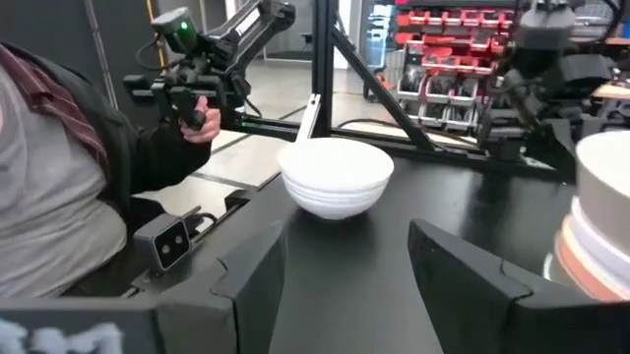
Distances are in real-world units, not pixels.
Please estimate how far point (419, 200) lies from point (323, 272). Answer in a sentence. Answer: Taking depth into account, point (419, 200) and point (323, 272) are 21.0 cm apart.
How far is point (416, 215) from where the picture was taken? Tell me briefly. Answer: Point (416, 215) sits 43.4 cm from the camera.
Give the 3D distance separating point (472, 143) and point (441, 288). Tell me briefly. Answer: Going straight from point (472, 143) to point (441, 288) covers 65.9 cm.
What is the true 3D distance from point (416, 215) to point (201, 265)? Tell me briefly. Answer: As the crow flies, point (416, 215) to point (201, 265) is 27.9 cm.
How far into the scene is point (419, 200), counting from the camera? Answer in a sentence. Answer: Seen from the camera, point (419, 200) lies at a depth of 47.2 cm.
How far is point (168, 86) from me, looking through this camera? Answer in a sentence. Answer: The distance from the camera to point (168, 86) comes out to 53.1 cm.
